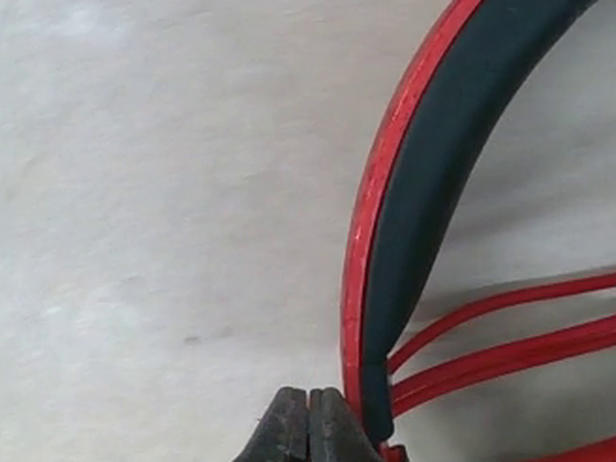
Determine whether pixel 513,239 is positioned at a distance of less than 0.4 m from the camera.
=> Yep
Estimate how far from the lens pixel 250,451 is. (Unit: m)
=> Approx. 0.108 m
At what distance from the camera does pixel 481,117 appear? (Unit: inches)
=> Approx. 5.1 in
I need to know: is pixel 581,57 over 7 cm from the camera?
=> Yep
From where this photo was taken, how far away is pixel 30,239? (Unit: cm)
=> Approx. 18.0 cm
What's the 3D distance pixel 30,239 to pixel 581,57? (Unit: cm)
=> Approx. 12.1 cm
